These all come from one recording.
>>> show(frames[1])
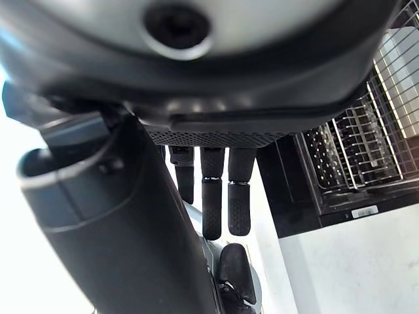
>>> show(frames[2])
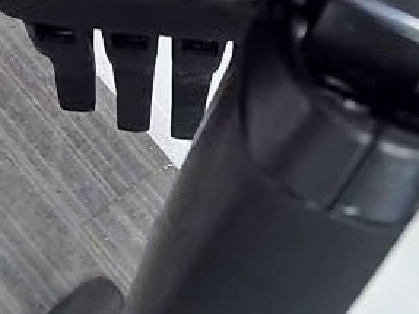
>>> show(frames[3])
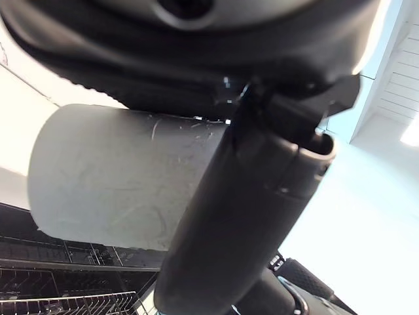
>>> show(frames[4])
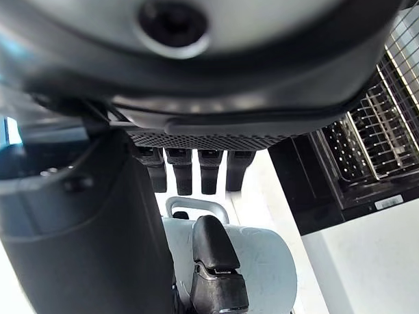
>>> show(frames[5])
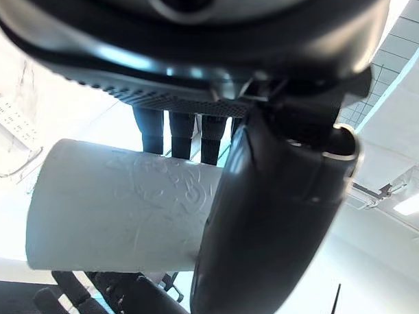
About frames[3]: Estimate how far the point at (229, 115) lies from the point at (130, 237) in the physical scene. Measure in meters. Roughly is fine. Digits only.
0.06
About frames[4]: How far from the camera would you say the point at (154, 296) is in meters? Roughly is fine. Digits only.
0.06
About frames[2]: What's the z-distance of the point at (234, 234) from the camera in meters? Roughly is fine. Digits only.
0.06
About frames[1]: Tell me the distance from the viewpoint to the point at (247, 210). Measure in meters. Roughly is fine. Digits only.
0.14
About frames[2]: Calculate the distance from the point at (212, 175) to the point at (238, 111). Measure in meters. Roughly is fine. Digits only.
0.01
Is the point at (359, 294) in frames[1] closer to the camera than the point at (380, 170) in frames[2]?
no
